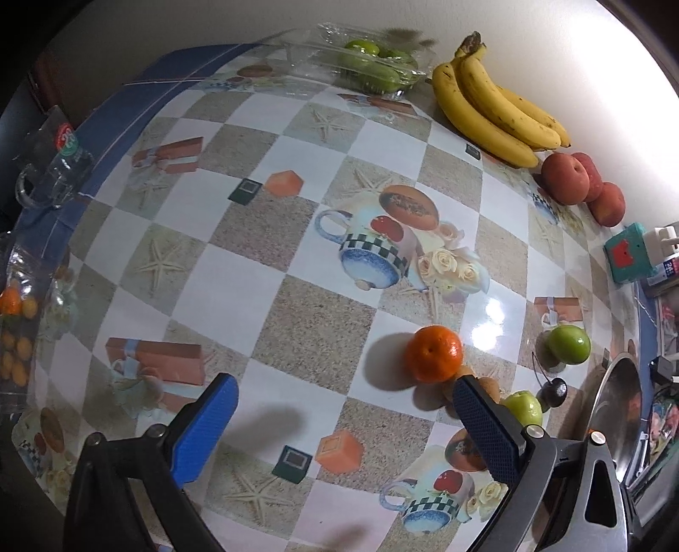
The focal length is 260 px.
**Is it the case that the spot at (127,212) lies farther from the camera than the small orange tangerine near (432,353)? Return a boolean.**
True

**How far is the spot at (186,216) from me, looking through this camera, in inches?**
6.9 in from the camera.

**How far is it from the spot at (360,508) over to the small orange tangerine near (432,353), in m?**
Looks like 0.120 m.

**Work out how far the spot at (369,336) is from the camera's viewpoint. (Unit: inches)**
Roughly 6.7 in.

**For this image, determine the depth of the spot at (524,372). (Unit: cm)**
The depth is 18.0 cm.

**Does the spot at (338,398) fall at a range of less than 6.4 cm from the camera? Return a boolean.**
False

